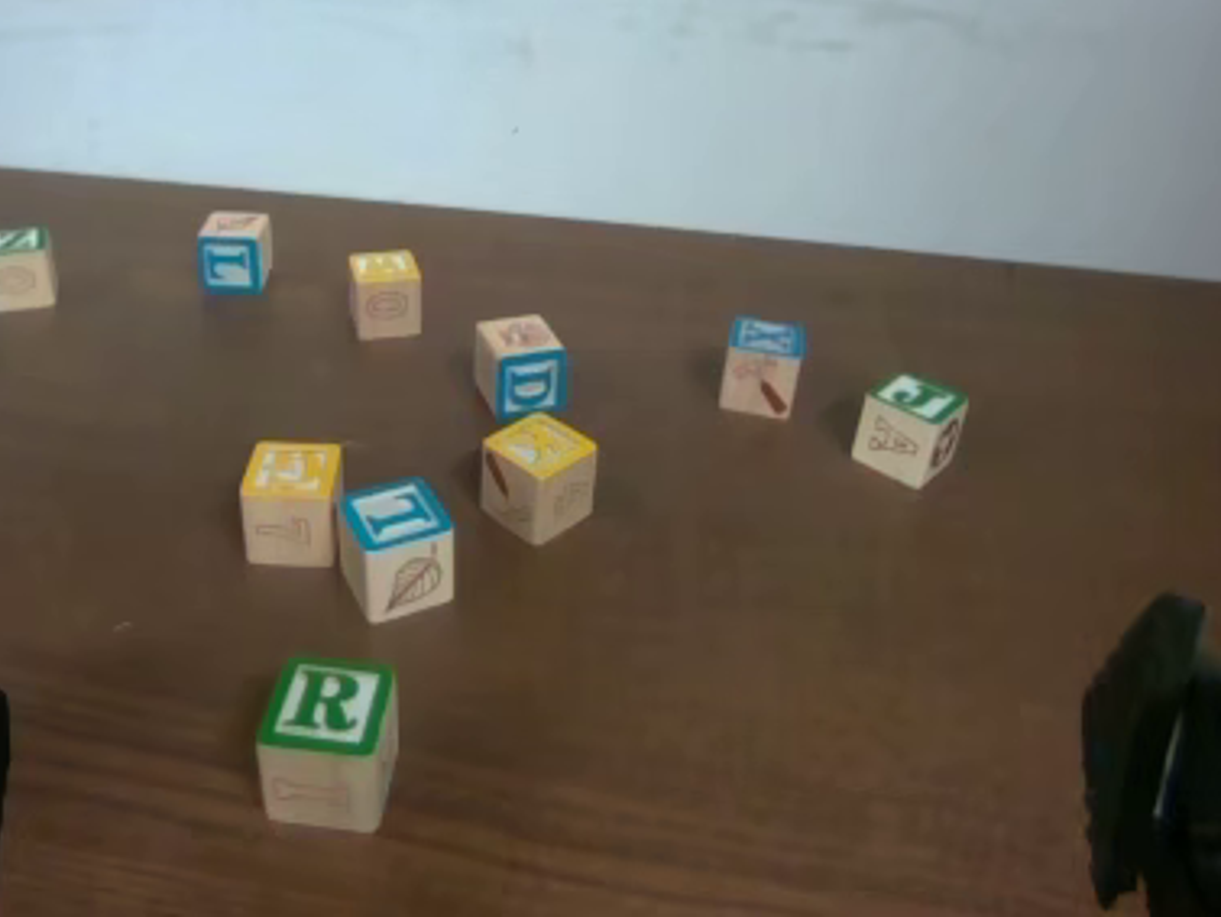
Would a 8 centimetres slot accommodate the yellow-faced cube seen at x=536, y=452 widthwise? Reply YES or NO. YES
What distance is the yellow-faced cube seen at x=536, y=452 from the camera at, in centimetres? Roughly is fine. 37 centimetres
